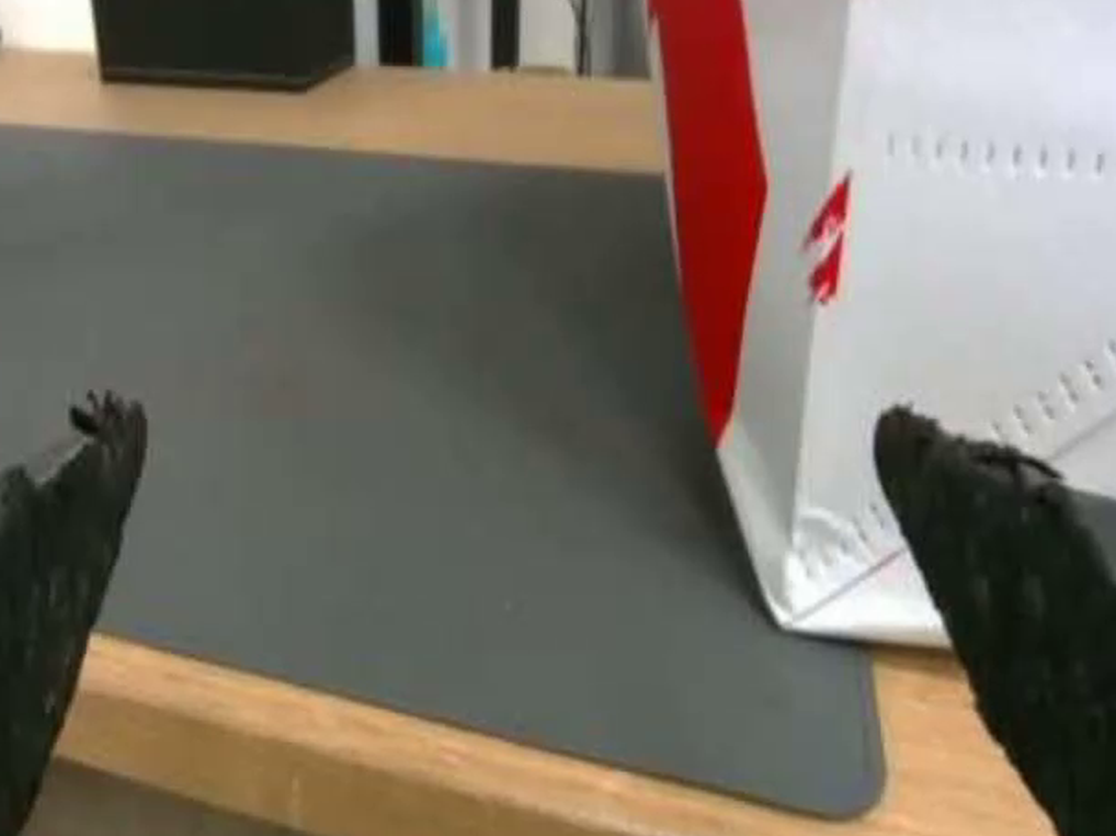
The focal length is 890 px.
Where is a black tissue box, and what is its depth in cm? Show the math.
Position in the image: (247, 8)
Endpoints: (93, 8), (352, 6)
Apparent size = sqrt((352 - 93)^2 + (8 - 6)^2) = 259 px
True size: about 22.9 cm
Distance from the camera = focal length * true size / apparent size = 890 * 22.9 / 259 = 78.7 cm
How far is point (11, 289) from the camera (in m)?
0.43
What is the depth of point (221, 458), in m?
0.31
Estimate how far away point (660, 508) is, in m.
0.28
